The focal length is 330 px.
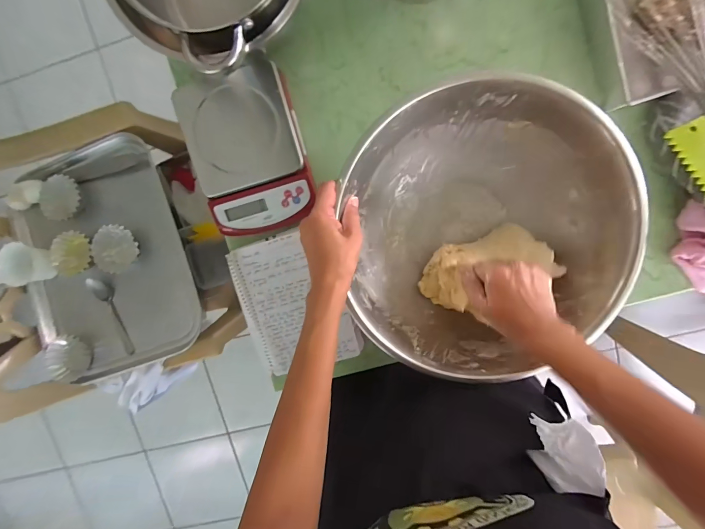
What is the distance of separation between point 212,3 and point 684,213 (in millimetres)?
717

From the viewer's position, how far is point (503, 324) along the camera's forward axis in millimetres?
379

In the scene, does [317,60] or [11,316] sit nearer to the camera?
[317,60]

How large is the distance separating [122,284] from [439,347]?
634 mm

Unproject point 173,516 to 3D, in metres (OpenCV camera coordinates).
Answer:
(-0.843, 1.187, 1.576)

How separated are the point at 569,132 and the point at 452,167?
0.14m

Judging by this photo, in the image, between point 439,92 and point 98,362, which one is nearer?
point 439,92

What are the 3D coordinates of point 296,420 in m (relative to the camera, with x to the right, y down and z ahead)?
(-0.053, 0.150, 0.320)

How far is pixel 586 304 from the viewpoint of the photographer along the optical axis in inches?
16.26

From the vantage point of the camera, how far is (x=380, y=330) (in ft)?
1.37

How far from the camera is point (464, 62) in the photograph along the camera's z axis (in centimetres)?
47.2

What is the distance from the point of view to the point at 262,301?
535 mm

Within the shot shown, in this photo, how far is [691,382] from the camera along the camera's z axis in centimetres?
83.9

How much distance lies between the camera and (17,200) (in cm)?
69.1

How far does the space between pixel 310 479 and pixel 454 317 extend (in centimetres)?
28.7

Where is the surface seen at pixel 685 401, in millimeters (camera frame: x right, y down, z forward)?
(900, 370, 890)

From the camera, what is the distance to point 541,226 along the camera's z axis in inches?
18.73

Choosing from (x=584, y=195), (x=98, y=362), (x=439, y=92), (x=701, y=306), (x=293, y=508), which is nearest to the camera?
(x=293, y=508)

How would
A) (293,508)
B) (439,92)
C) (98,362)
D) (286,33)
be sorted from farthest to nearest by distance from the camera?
(98,362), (286,33), (439,92), (293,508)

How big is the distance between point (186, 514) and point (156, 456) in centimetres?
33.0

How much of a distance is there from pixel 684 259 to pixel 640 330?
0.73 meters

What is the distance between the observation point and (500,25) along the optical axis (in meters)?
0.47

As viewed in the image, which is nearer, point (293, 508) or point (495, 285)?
point (293, 508)
